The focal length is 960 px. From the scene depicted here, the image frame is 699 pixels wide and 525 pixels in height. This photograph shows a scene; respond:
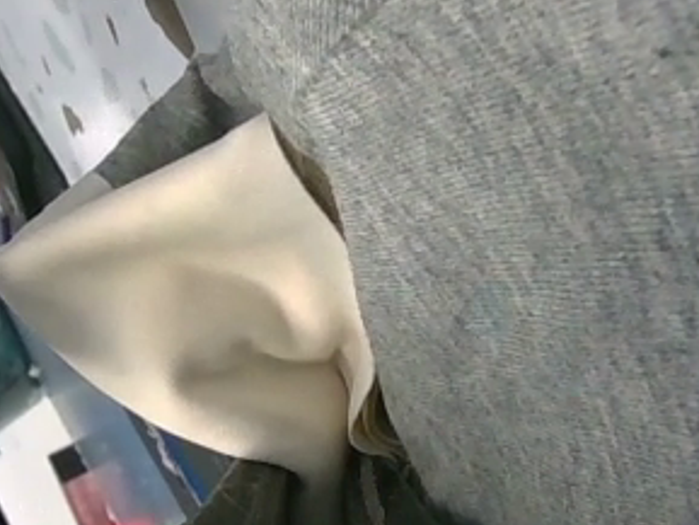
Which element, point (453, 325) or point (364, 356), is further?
point (364, 356)

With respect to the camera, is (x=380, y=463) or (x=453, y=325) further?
(x=380, y=463)

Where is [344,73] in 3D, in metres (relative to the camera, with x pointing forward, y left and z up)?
(0.091, 0.001, 0.017)

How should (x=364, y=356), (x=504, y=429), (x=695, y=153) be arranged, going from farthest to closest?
1. (x=364, y=356)
2. (x=504, y=429)
3. (x=695, y=153)

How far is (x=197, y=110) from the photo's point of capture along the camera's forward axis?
138 millimetres

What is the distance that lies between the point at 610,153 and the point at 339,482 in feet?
0.228

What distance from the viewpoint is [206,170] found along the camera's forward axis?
114 millimetres

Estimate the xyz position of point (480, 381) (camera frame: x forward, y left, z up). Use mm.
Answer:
(95, -13, -12)

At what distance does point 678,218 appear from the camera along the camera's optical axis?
72mm

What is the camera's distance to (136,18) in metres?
0.182

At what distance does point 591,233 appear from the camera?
3.11 inches

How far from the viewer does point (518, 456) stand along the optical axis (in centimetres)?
9.3

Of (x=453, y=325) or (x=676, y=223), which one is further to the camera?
(x=453, y=325)

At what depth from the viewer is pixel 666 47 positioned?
6.7cm

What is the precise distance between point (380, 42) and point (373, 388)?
0.052 metres

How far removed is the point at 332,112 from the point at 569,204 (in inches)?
1.04

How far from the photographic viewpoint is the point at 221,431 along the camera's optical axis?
12.6cm

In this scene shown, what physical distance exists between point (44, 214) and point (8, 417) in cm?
79.3

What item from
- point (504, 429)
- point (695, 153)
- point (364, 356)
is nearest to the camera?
point (695, 153)

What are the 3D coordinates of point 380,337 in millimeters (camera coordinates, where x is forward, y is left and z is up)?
(105, -3, -8)

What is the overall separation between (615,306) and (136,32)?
0.433 ft

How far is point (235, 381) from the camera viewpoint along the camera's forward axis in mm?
127

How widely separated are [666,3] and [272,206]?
2.28 inches
